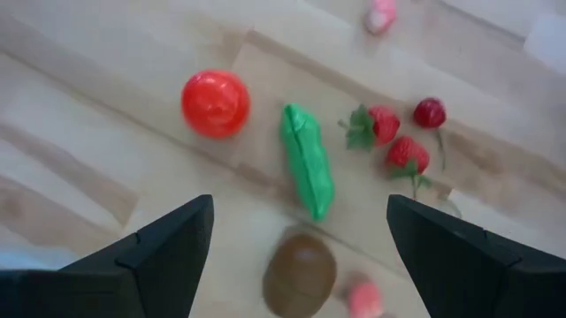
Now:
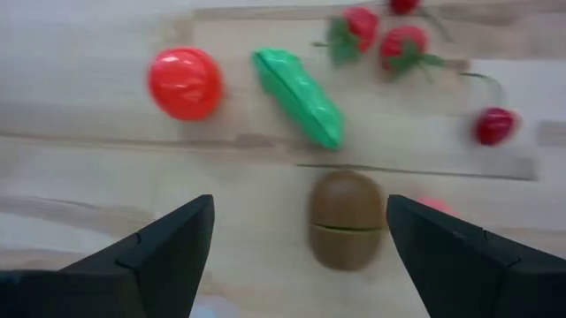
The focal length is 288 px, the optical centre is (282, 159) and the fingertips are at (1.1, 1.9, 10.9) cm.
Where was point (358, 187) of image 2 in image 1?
[320, 260]
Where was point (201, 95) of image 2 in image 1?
[223, 122]
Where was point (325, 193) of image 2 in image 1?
[292, 253]
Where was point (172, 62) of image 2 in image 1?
[212, 83]
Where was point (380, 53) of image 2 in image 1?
[388, 154]
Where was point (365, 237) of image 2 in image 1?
[308, 301]
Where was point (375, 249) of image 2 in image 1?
[311, 314]
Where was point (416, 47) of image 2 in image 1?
[417, 168]
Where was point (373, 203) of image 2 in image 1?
[326, 279]
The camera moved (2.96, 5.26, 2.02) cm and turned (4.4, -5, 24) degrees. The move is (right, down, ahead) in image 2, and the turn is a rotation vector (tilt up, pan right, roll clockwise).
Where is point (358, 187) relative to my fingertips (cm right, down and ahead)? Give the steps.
Same point in image 1: (320, 260)
Lens distortion: small
With the camera's turn undone = (320, 260) rotated by (-4.4, 5, -24) degrees = (391, 256)
Disparity in y = 256 − 187 = 69 px
Pixels from centre = 256 − 159 = 97 px
Depth = (focal length × move down − pixels from centre × move ahead) / disparity = (288 × 5.26 − 97 × 2.02) / 69 = (1514.88 − 195.94) / 69 = 1318.94 / 69 = 19.1 cm
Right of the camera = (x − centre x) × depth / focal length = (358 − 282) × 19.1 / 288 = 5.0 cm
Down from the camera = (y − centre y) × depth / focal length = (187 − 159) × 19.1 / 288 = 1.9 cm
Offset = (right, down, depth) − fingertips = (5.0, 1.9, 19.1) − (1.1, 1.9, 10.9) = (3.9, 0.0, 8.2) cm
If I closed now, would that point be between the fingertips? no
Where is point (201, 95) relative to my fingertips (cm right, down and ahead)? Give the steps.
Same point in image 1: (223, 122)
Lens distortion: small
With the camera's turn undone = (223, 122) rotated by (-4.4, 5, -24) degrees = (243, 166)
Disparity in y = 166 − 95 = 71 px
Pixels from centre = 166 − 159 = 7 px
Depth = (focal length × move down − pixels from centre × move ahead) / disparity = (288 × 5.26 − 7 × 2.02) / 71 = (1514.88 − 14.14) / 71 = 1500.74 / 71 = 21.1 cm
Right of the camera = (x − centre x) × depth / focal length = (201 − 282) × 21.1 / 288 = -5.9 cm
Down from the camera = (y − centre y) × depth / focal length = (95 − 159) × 21.1 / 288 = -4.7 cm
Offset = (right, down, depth) − fingertips = (-5.9, -4.7, 21.1) − (1.1, 1.9, 10.9) = (-7.0, -6.6, 10.2) cm
If I closed now, would that point be between the fingertips? no
